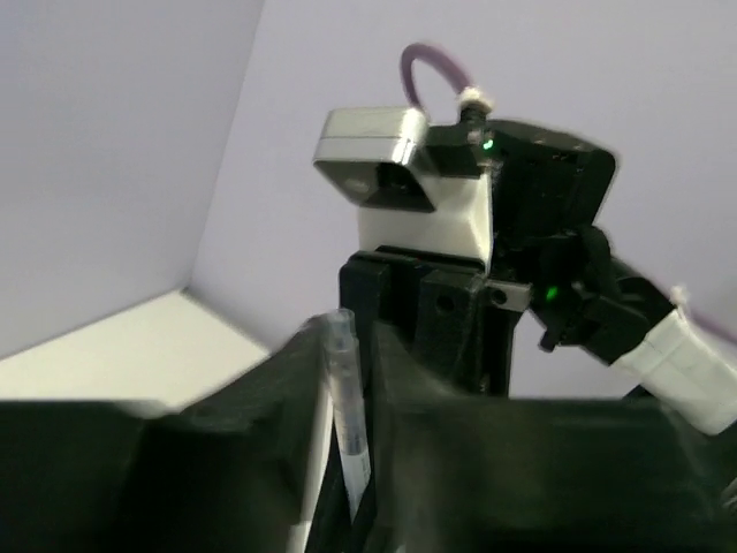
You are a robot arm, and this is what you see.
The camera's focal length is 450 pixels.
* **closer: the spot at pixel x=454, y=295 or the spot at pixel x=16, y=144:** the spot at pixel x=454, y=295
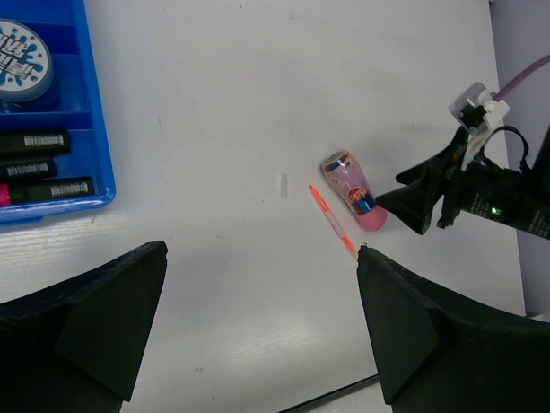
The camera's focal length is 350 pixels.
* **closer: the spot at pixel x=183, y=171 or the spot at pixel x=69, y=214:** the spot at pixel x=69, y=214
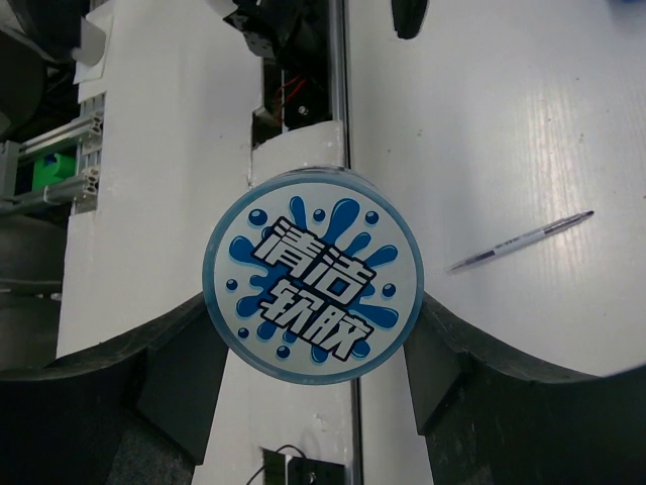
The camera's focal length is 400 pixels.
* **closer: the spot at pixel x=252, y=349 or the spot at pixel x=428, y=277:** the spot at pixel x=252, y=349
